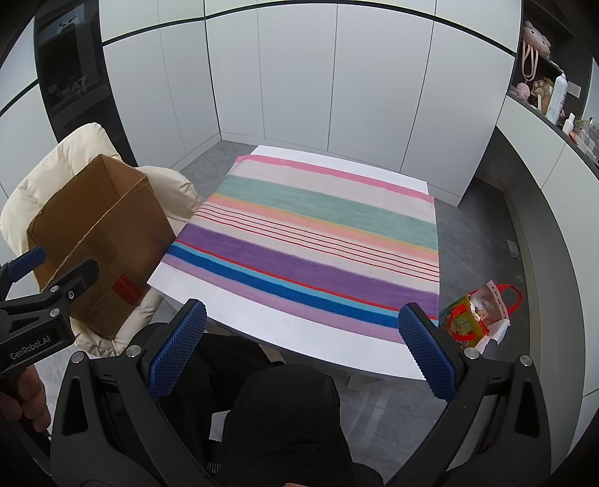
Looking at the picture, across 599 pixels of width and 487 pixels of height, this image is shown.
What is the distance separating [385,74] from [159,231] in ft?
3.825

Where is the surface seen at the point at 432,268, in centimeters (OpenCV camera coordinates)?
(27.2, 6.7, 41.6)

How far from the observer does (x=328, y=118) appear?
47.78 inches

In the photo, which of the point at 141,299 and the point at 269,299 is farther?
the point at 141,299

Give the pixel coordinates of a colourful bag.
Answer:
(476,318)

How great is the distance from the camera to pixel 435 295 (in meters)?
0.377

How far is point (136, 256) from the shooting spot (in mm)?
371

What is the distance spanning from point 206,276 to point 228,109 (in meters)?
1.478

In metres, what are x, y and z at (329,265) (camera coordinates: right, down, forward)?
(0.053, 0.055, 0.423)

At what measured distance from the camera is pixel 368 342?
1.082 ft

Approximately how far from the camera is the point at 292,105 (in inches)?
48.75

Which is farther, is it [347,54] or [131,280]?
[347,54]

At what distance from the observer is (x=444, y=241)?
1047mm

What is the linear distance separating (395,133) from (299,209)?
929mm

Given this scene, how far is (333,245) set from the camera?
17.84 inches

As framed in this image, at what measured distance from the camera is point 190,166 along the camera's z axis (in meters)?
1.456

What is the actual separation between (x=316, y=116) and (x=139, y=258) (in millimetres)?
1214

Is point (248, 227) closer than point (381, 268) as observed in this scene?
No
